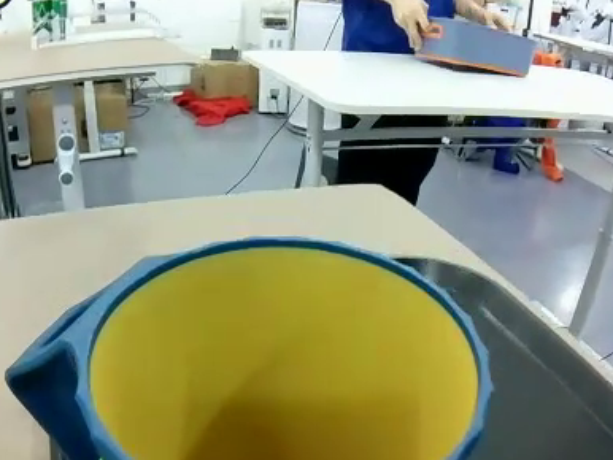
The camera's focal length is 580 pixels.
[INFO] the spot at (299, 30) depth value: 158.1 inches.
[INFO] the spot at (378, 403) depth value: 5.1 inches.
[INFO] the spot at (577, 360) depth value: 11.6 inches.
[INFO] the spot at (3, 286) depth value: 13.4 inches.
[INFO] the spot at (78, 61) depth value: 48.9 inches.
